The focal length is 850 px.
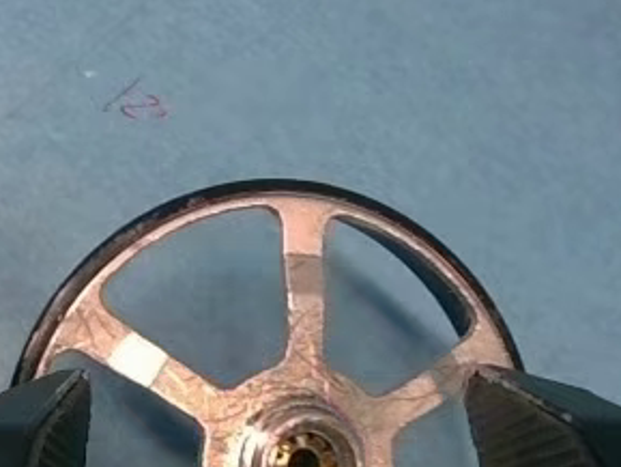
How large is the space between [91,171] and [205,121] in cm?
2.8

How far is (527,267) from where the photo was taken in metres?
0.190

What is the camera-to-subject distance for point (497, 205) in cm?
19.6

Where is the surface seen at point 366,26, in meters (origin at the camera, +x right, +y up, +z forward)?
(0.012, 0.048, 0.210)

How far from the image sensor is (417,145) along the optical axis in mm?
198

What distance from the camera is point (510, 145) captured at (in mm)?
205

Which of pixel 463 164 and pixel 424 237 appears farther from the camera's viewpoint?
pixel 463 164

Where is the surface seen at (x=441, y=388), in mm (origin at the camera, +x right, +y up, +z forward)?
(20, -25, 138)

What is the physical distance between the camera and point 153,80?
0.614 ft

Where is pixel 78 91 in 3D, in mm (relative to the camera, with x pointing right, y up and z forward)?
(-50, 31, 181)

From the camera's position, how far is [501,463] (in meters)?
0.097

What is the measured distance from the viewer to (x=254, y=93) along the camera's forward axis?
19.3 cm

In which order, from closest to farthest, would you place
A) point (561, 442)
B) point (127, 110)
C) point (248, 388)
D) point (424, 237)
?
point (561, 442) → point (248, 388) → point (424, 237) → point (127, 110)

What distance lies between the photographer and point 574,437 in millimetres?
82

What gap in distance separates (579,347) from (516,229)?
29mm

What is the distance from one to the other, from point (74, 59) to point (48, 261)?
0.160ft

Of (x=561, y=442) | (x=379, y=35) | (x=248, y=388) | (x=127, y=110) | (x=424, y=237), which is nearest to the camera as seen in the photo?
(x=561, y=442)

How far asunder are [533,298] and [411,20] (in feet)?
0.243

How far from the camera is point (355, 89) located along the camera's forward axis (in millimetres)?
201

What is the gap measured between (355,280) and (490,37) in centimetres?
7.8

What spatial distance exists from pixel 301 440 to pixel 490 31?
13.2cm

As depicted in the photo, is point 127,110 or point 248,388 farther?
point 127,110

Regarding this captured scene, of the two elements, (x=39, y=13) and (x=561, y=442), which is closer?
(x=561, y=442)
